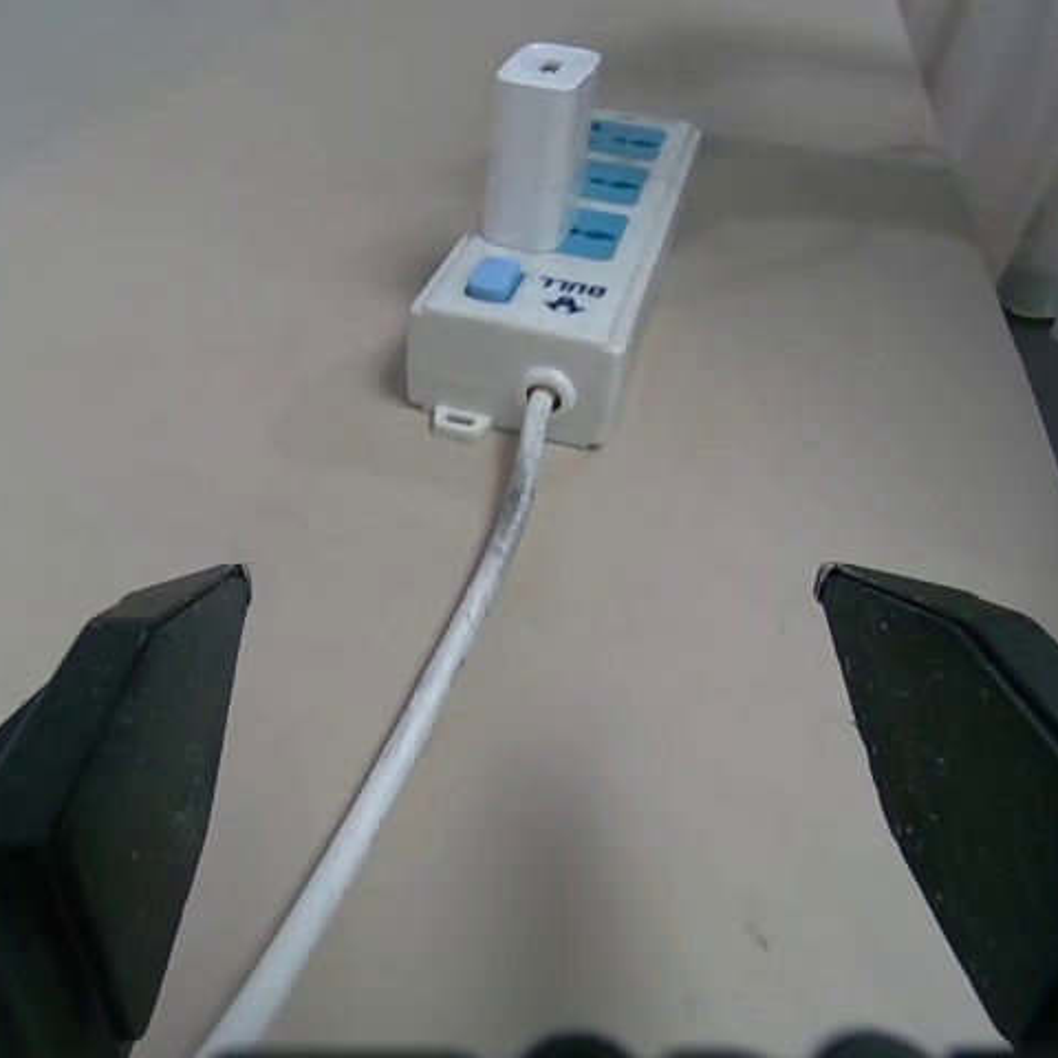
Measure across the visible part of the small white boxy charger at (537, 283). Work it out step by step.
Actual size: about 9.1 cm
Edge pixels: (496, 426), (595, 90)
Size in the image = sqrt((595 - 496)^2 + (426 - 90)^2) = 350 px
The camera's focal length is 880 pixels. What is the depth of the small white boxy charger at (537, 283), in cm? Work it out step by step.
Distance = focal length * actual size / size in the image = 880 * 9.1 / 350 = 22.9 cm
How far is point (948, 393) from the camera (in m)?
0.249
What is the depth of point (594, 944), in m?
0.135
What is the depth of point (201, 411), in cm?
22.6
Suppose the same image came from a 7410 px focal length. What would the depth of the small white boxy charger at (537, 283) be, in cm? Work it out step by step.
Distance = focal length * actual size / size in the image = 7410 * 9.1 / 350 = 192.7 cm
